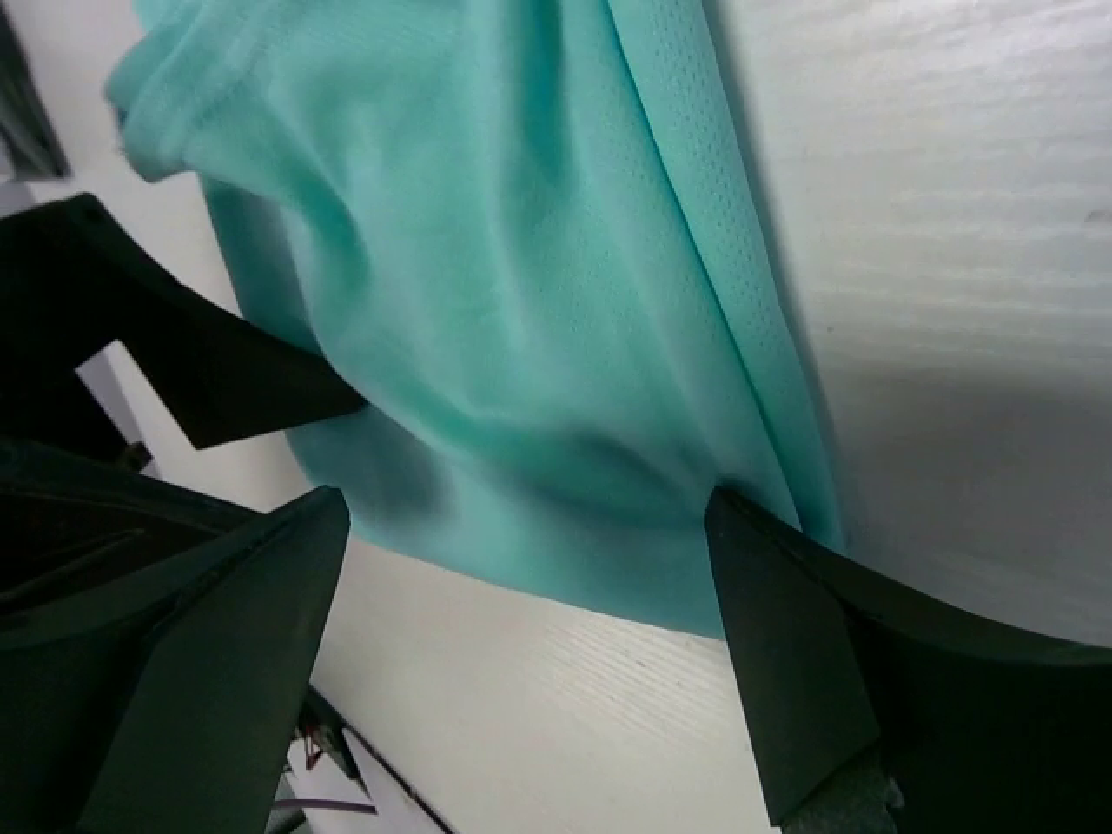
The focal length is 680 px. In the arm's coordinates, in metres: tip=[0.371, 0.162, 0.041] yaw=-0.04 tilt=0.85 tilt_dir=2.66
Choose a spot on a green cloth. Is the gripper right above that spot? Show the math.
Green cloth: pixel (480, 200)
Spot straight below the gripper: (597, 462)
Offset right in the image: about -0.035 m
Offset up in the image: about 0.056 m
Image right, in the arm's axes = (cos(yaw), sin(yaw)) = (cos(-0.04), sin(-0.04)) = (0.999, -0.040)
Image up, in the arm's axes = (-sin(yaw), cos(yaw)) = (0.040, 0.999)
Move = offset right * image right + offset up * image up = -0.035 * (0.999, -0.040) + 0.056 * (0.040, 0.999) = (-0.033, 0.057) m
Target = tip + move = (0.371, 0.162) + (-0.033, 0.057) = (0.338, 0.219) m
Distance to move = sqrt((-0.033)^2 + 0.057^2) = 0.066 m
Lined up (within 0.02 m)? 0.066 >= 0.02, so no
